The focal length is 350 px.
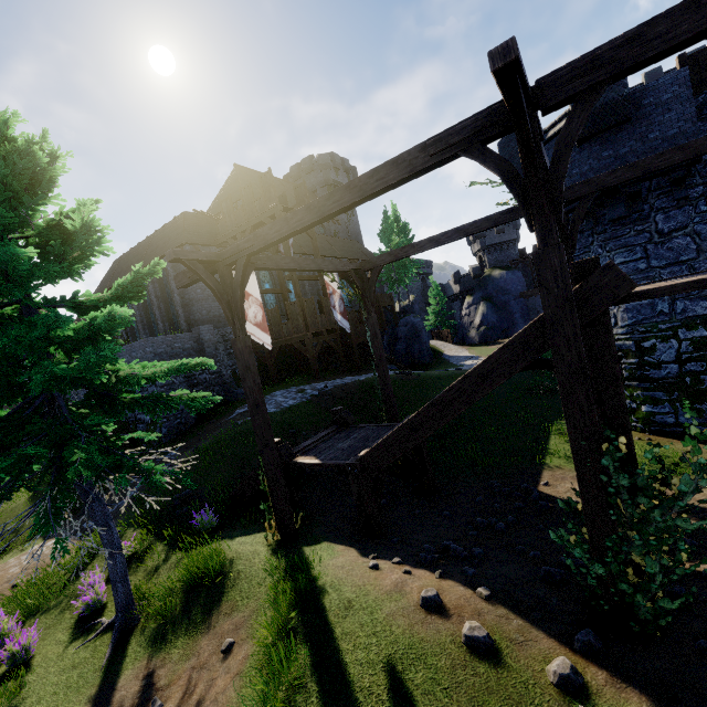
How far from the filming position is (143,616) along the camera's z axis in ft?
21.6

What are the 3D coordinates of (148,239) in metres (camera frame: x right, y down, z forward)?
(-16.76, -9.35, 28.91)

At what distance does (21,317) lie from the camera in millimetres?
6820

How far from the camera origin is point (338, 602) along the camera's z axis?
5.49 metres

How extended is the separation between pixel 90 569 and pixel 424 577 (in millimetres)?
9187

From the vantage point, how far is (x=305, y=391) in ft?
63.2

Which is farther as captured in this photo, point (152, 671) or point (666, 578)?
point (152, 671)

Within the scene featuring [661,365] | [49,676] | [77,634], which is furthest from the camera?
[661,365]

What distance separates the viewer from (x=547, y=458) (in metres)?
11.8

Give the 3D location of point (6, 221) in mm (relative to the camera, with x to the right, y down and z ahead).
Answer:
(-5432, -2064, 5527)

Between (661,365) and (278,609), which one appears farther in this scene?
(661,365)

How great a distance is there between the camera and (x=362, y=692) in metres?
4.15

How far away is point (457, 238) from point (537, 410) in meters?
10.5

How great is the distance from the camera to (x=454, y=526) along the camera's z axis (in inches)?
339

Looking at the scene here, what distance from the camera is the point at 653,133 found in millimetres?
10062

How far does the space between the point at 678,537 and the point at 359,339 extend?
23.0 metres

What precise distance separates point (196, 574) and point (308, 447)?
13.6 feet

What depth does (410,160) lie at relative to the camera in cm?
507

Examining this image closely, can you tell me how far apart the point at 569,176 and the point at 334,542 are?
13424 mm

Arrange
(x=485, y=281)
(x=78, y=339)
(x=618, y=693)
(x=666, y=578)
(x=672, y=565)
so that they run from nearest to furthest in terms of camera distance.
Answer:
(x=618, y=693)
(x=672, y=565)
(x=666, y=578)
(x=78, y=339)
(x=485, y=281)

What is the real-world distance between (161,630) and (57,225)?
26.3 feet

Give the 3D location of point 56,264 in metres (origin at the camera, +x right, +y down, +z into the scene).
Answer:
(-5.18, -1.55, 6.17)

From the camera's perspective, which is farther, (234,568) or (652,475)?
(234,568)
